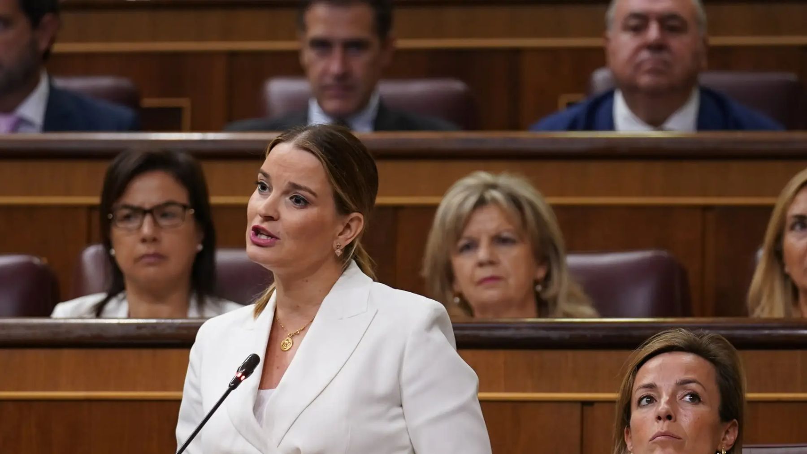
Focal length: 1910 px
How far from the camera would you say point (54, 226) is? roughly 3.37 metres
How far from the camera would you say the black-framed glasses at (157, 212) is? roughly 3.12 metres
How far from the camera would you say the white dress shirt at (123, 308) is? roughly 3.13 metres
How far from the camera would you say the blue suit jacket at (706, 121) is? roughly 3.56 metres
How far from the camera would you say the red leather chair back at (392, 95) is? roughly 3.80 metres
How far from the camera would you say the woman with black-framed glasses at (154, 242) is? roughly 3.10 metres
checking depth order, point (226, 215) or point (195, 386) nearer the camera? point (195, 386)
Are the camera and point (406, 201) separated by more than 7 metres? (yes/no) no
